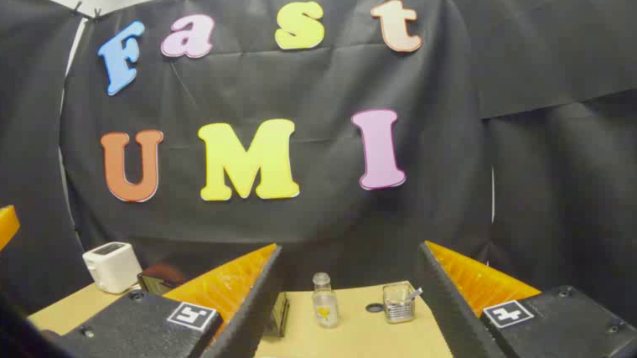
What's the z-distance of the surface at <159, 147> from the camera?
Answer:
The surface at <159, 147> sits about 88.1 cm away.
Is the oven located at <278, 315> more remote from the camera than the surface at <235, 49>?
Answer:
No.
Which has the larger distance to the camera, the surface at <274, 18> or the surface at <377, 322>?
Answer:
The surface at <274, 18>.
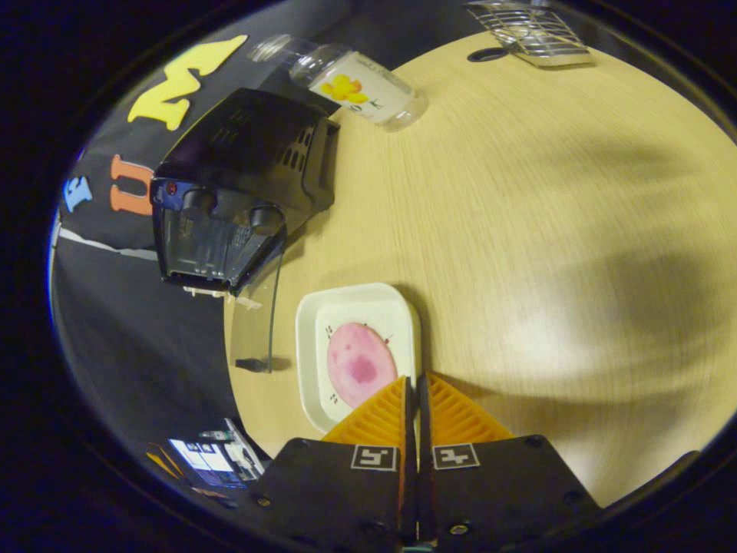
What's the z-distance of the surface at <562, 332> from the camera?
Answer:
The surface at <562, 332> sits about 8.6 cm away.
Is the surface at <311, 227> more remote from the camera than the surface at <224, 183>?
Answer:
Yes.
Which has the larger distance to the camera, the bench located at <533, 230> or the surface at <387, 433>?
Answer:
The bench located at <533, 230>.
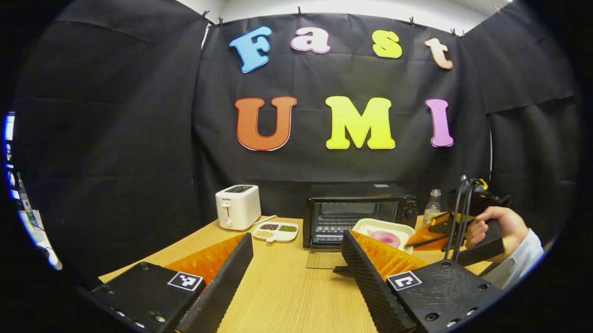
What's the z-distance of the white toaster located at <238, 205> from the camera?
Answer:
The white toaster located at <238, 205> sits about 64.8 cm away.
Which has the larger distance to the camera, the surface at <274, 105> or the small white divided dish located at <275, 230>?
Answer:
The surface at <274, 105>.
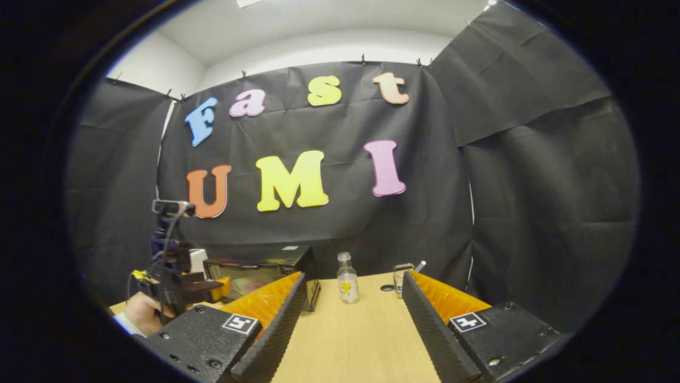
What's the z-distance of the oven located at <253, 273> from the camera?
Answer:
The oven located at <253, 273> sits about 48.1 cm away.
